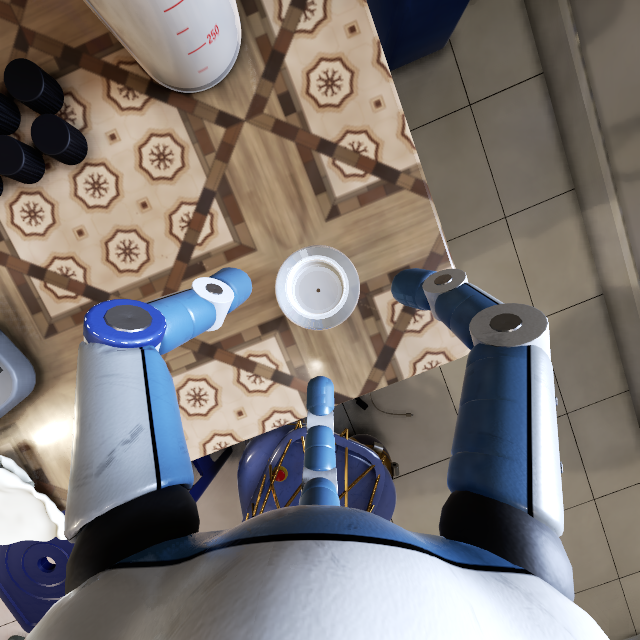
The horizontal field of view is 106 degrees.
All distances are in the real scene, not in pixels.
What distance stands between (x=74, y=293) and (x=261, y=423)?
0.764ft

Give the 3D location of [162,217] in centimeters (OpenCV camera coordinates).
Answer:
(-15.5, -10.1, 23.6)

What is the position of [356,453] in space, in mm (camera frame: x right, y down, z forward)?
(106, 388, 698)

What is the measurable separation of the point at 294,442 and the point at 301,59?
29.38 inches

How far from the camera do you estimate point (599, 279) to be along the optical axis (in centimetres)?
88.5

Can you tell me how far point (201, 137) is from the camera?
0.228m

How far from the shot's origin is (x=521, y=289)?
88.9 centimetres

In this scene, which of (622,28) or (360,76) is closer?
(360,76)

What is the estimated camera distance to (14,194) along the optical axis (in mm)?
234

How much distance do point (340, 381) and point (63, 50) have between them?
40.5 cm

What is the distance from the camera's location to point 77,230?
0.237 metres

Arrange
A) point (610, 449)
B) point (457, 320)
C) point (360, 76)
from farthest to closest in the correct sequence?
point (610, 449)
point (360, 76)
point (457, 320)

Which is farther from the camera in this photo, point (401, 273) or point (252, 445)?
point (252, 445)

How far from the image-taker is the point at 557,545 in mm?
38

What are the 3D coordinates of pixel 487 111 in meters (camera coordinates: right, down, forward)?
(0.574, -0.714, 0.823)

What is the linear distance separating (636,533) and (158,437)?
186.5 cm

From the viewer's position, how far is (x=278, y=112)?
226 mm

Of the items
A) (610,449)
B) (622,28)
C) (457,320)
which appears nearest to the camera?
(457,320)

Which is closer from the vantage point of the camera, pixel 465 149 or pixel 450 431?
pixel 465 149

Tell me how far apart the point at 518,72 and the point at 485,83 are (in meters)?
0.114

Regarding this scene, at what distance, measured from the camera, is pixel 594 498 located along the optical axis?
0.983 metres

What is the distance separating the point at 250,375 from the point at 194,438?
95mm

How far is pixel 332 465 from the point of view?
12.8 cm
